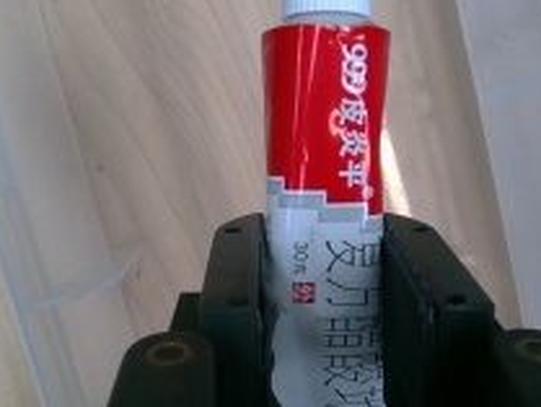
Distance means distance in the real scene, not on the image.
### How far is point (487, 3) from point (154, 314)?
About 19.2 centimeters.

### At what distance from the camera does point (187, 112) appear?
About 22.6 centimeters.

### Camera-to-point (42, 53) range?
About 21.8 centimeters.

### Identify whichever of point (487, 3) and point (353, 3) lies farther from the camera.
Point (487, 3).

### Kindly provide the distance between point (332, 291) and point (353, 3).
About 4.7 centimeters.

